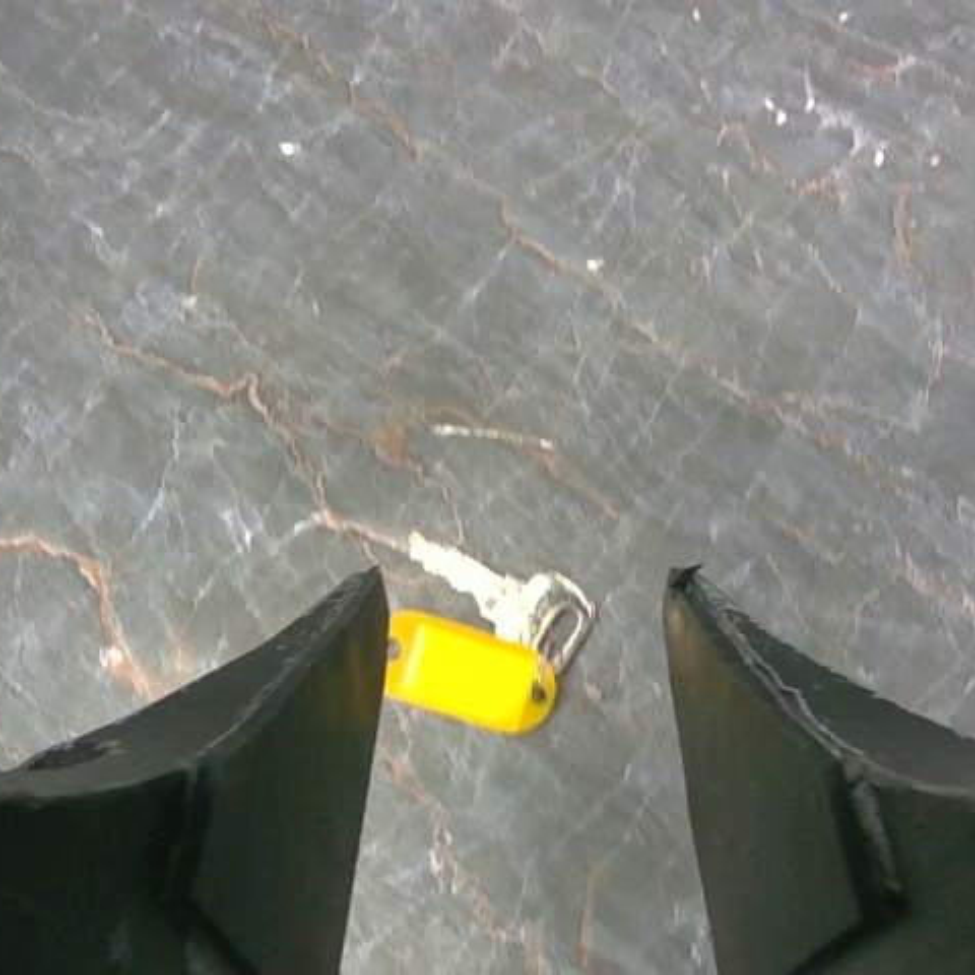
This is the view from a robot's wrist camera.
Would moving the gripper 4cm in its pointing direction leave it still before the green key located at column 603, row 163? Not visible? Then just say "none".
none
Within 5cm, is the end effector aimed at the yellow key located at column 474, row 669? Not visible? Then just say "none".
No.
